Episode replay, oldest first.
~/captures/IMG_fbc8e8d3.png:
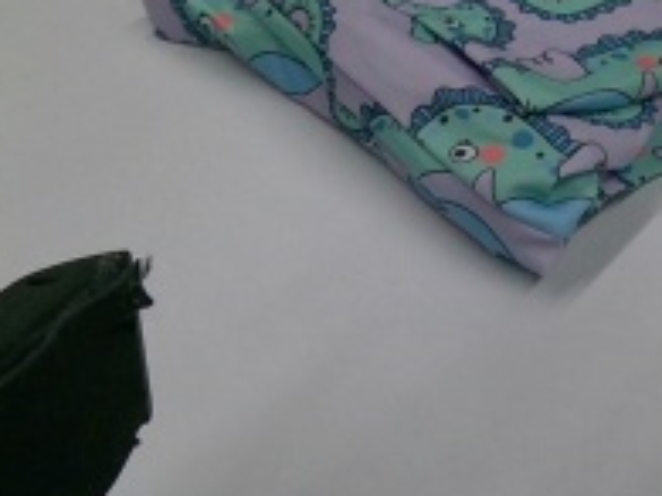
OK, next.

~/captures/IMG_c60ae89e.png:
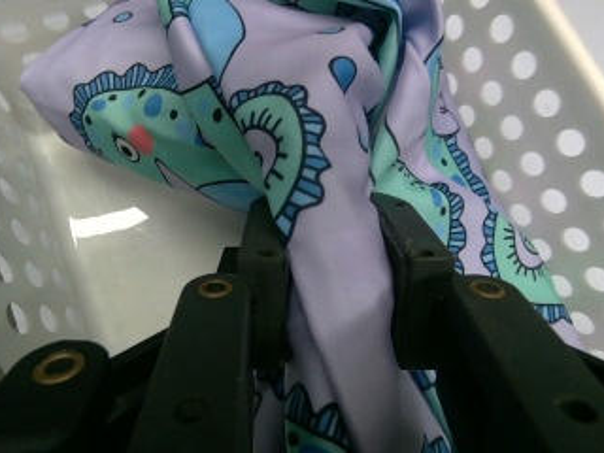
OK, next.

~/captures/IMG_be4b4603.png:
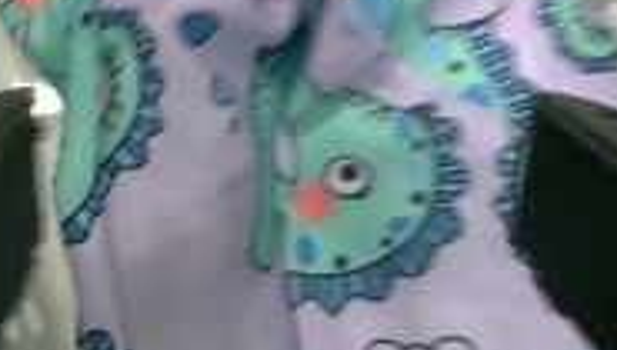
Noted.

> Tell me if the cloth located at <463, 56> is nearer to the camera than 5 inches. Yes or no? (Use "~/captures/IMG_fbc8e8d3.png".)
No
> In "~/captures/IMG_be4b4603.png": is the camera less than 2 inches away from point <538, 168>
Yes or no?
No
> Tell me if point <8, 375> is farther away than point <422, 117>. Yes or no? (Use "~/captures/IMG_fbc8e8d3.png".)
No
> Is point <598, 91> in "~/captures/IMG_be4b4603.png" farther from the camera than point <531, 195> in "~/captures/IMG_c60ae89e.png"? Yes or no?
Yes
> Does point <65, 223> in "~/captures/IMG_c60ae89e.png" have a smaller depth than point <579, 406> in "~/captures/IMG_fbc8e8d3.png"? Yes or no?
Yes
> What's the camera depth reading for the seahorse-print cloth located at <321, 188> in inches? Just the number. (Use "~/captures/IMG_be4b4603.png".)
6.1
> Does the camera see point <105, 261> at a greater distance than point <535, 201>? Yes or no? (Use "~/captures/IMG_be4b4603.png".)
Yes
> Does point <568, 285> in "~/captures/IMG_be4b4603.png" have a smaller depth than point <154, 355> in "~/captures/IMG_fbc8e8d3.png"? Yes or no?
Yes
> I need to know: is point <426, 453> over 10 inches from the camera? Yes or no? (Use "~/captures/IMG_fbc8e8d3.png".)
No
